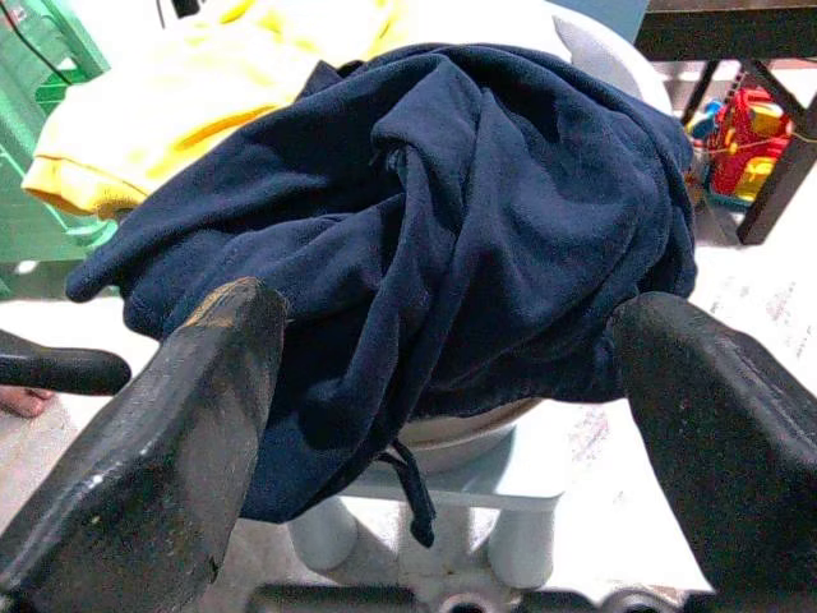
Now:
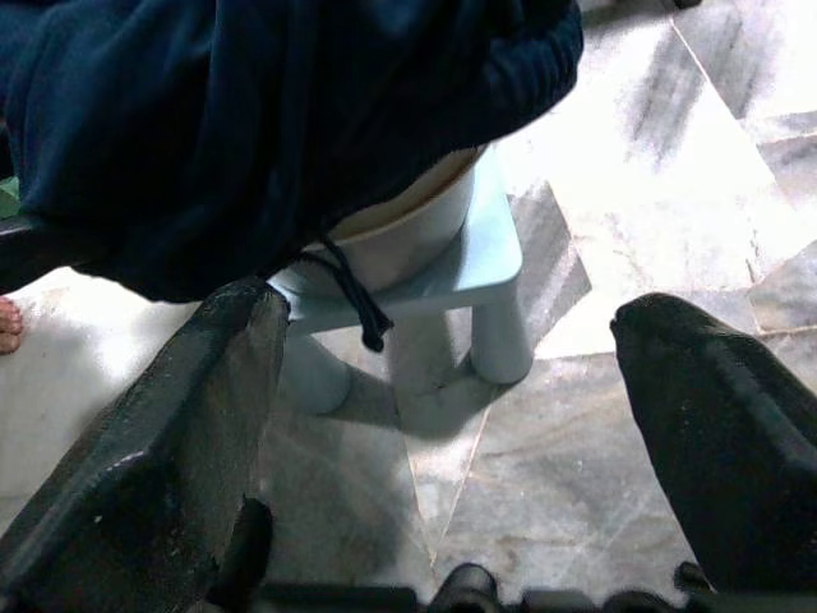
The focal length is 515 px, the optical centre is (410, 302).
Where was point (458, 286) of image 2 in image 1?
[497, 491]
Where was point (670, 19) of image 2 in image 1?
[732, 252]
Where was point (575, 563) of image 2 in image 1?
out of view
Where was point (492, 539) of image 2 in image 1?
out of view
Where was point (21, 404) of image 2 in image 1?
[22, 472]
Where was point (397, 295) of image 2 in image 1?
[435, 484]
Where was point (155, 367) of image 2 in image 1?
on the gripper
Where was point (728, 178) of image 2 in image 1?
hidden
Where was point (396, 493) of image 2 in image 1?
out of view
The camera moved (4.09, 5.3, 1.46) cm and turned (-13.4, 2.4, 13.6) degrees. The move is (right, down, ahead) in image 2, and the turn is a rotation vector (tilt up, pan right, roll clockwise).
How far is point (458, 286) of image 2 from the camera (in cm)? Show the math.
Same point in image 1: (497, 491)
Lens distortion: small
Without the rotation = (497, 491) rotated by (13.4, -2.4, -13.6) degrees = (497, 342)
Parallax in y = 342 - 286 = 56 px
Pixels from centre = 342 - 302 = 40 px
Depth = (focal length * move down - pixels from centre * move ahead) / parallax = (515 * 5.3 - 40 * 1.46) / 56 = (2729.5 - 58.4) / 56 = 2671.1 / 56 = 47.7 cm
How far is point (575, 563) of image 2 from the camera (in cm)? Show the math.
Same point in image 1: out of view, so can't triangulate
Depth by eye: about 61.0 cm
